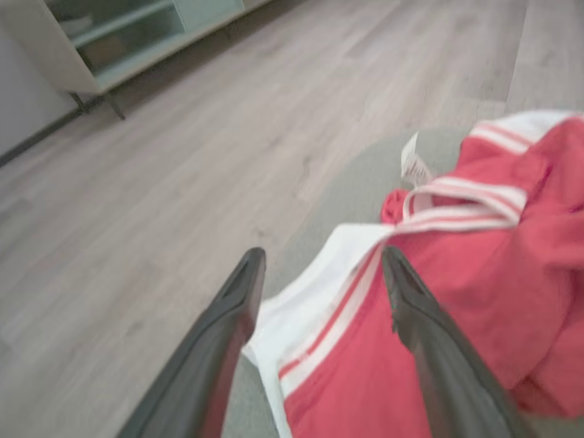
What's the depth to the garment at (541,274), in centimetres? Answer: It's roughly 9.7 centimetres from the lens.
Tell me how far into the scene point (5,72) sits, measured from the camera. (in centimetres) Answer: 132.4 centimetres or so.
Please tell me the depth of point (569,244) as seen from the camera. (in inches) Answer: 4.1 inches, roughly.
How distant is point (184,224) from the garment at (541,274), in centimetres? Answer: Estimated: 86.5 centimetres.
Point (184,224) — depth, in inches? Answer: Somewhere near 34.2 inches.
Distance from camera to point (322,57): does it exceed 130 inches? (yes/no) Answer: No
